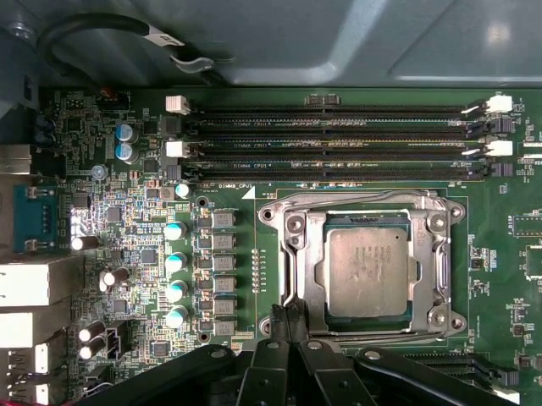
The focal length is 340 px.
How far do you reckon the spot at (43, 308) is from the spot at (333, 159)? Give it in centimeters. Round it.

Roughly 15 cm.

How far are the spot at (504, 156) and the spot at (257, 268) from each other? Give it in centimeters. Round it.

Straight line: 14 cm.

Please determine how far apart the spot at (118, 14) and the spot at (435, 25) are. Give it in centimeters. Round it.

I'd say 11 cm.

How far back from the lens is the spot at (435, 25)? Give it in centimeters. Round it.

Approximately 12 cm.

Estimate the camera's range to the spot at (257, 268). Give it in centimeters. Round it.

It's about 17 cm away.

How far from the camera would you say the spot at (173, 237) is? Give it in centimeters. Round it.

16 cm.

